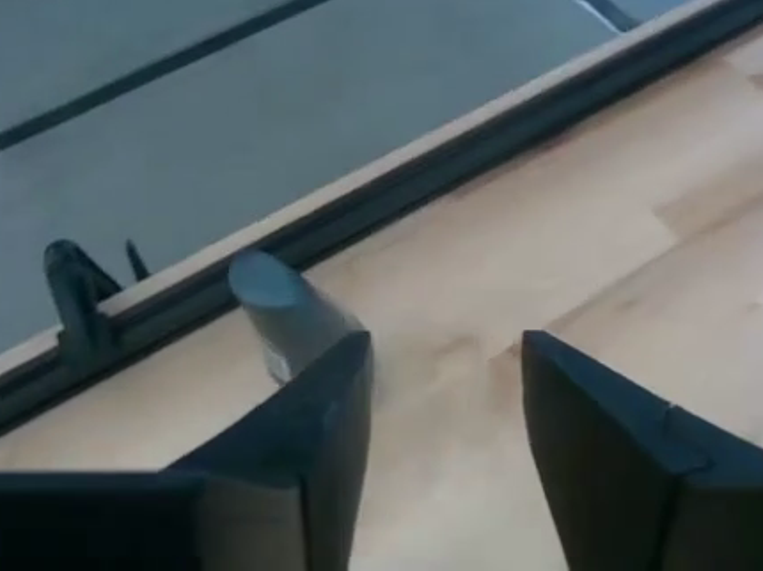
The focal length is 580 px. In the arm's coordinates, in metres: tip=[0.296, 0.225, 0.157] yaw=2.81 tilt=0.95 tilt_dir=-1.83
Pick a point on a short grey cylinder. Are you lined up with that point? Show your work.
Short grey cylinder: at (281, 302)
Where the gripper would land if it went straight down: (468, 518)
Gap right in the picture ≈ -0.055 m
Gap up in the picture ≈ 0.045 m
Picture right, in the arm's axes = (cos(yaw), sin(yaw)) = (cos(2.81), sin(2.81)) = (-0.946, 0.326)
Picture up, in the arm's axes = (-sin(yaw), cos(yaw)) = (-0.326, -0.946)
Move = gap right × picture right + gap up × picture up = -0.055 × (-0.946, 0.326) + 0.045 × (-0.326, -0.946) = (0.037, -0.060) m
Goal = tip + move = (0.296, 0.225) + (0.037, -0.060) = (0.333, 0.165) m
Length of the move = √(0.037² + (-0.060)²) = 0.070 m
Lined up (within 0.02 m)? 0.070 ≥ 0.02, so no
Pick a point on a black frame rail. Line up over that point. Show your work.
Black frame rail: at (417, 164)
Where the gripper would land if it went straight down: (468, 518)
Gap right in the picture ≈ -0.017 m
Gap up in the picture ≈ 0.181 m
Picture right, in the arm's axes = (cos(yaw), sin(yaw)) = (cos(2.81), sin(2.81)) = (-0.946, 0.326)
Picture up, in the arm's axes = (-sin(yaw), cos(yaw)) = (-0.326, -0.946)
Move = gap right × picture right + gap up × picture up = -0.017 × (-0.946, 0.326) + 0.181 × (-0.326, -0.946) = (-0.043, -0.177) m
Goal = tip + move = (0.296, 0.225) + (-0.043, -0.177) = (0.253, 0.048) m
Length of the move = √((-0.043)² + (-0.177)²) = 0.182 m
Lined up before moving (within 0.02 m)? 0.182 ≥ 0.02, so no
